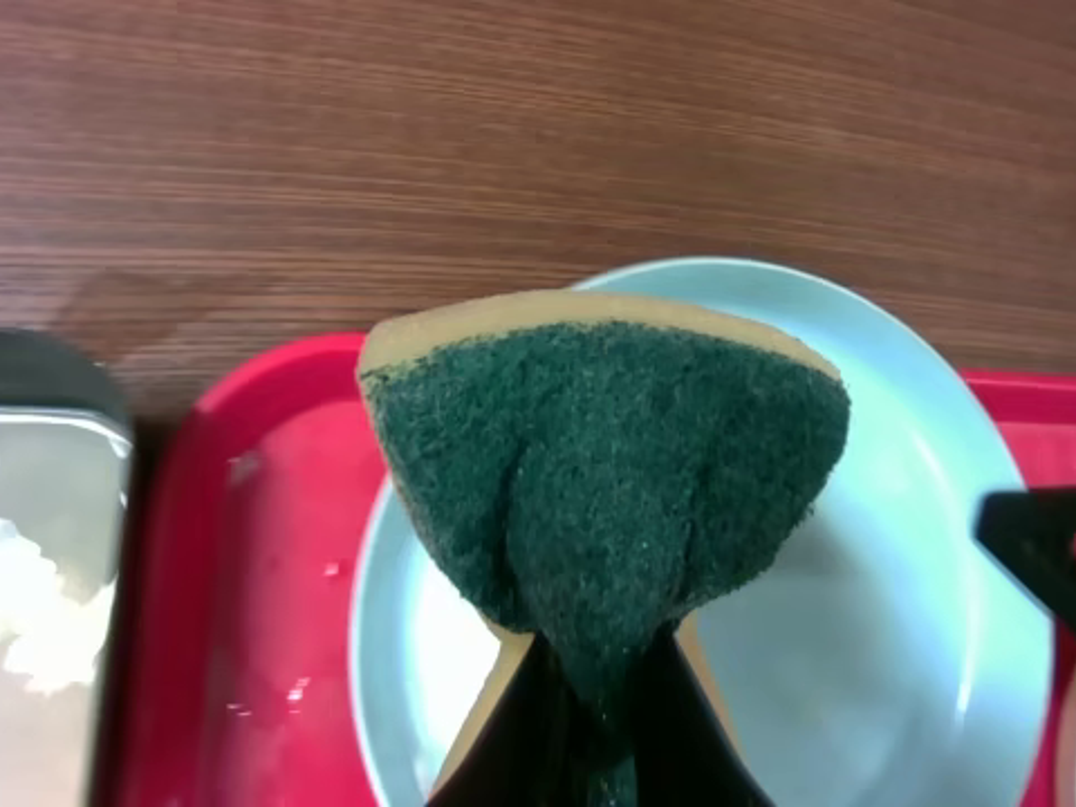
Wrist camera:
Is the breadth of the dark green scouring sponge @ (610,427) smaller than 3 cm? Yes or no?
no

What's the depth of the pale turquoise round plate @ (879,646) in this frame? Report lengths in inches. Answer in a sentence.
The camera is separated from the pale turquoise round plate @ (879,646) by 8.7 in.

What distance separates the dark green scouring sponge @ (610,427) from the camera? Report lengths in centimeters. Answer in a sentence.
The dark green scouring sponge @ (610,427) is at a depth of 7.8 cm.

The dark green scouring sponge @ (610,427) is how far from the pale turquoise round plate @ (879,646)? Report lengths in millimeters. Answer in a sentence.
The segment joining the pale turquoise round plate @ (879,646) and the dark green scouring sponge @ (610,427) has a length of 180 mm.

